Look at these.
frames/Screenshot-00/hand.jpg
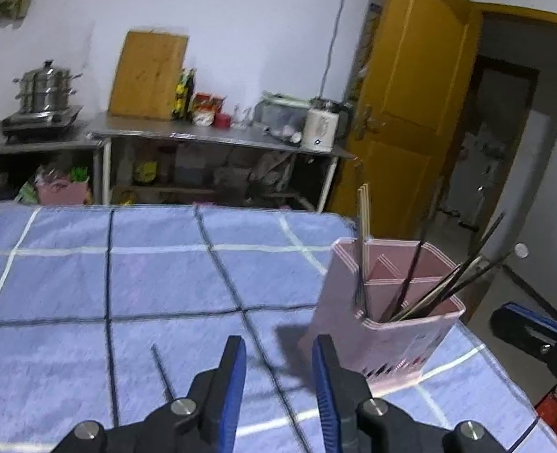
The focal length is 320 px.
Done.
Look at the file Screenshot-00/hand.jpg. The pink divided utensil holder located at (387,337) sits 0.9ft from the camera.
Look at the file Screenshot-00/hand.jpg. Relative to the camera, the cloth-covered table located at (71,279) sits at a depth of 1.2ft.
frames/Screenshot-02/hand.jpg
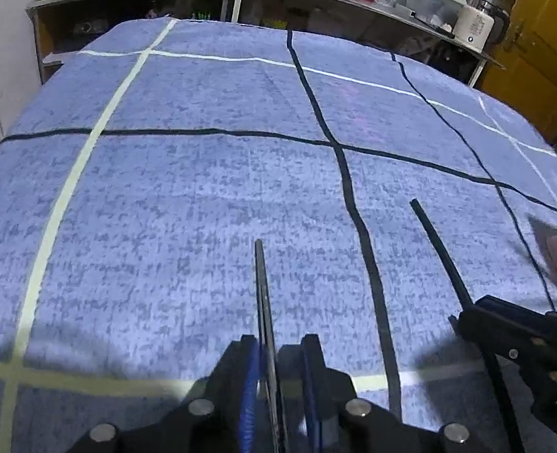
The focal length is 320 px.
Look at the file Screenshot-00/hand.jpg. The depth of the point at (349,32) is 5.4ft.
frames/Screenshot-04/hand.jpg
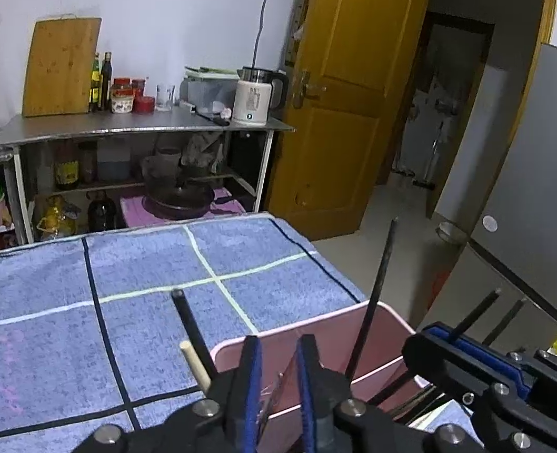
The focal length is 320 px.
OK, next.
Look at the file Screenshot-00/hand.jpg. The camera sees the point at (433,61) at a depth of 5.0ft.
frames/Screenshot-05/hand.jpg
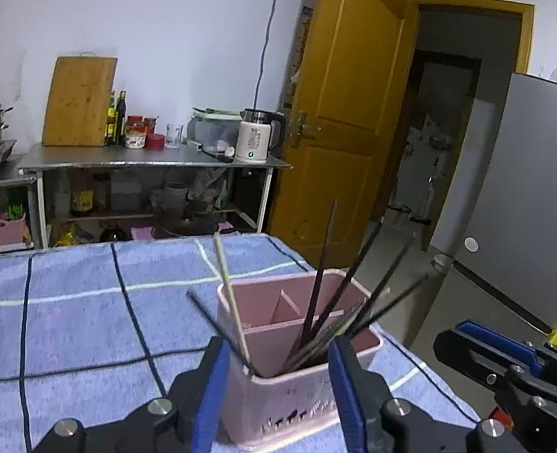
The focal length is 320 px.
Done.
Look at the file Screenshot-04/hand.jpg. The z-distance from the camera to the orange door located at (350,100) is 5.2ft.
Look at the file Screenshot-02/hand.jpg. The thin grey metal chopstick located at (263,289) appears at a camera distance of 0.5ft.
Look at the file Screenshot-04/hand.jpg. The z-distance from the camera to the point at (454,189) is 8.9ft.
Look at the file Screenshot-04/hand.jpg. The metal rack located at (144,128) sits 3.4ft from the camera.
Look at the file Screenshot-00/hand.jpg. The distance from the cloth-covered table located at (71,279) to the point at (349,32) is 6.3ft.
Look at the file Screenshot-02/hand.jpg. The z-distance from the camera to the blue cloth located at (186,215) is 0.5ft.
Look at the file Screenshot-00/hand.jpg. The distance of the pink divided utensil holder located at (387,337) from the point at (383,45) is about 5.2ft.
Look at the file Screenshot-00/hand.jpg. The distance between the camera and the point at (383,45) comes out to 4.6ft.
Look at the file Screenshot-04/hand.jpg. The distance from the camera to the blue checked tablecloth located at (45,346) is 0.9ft.
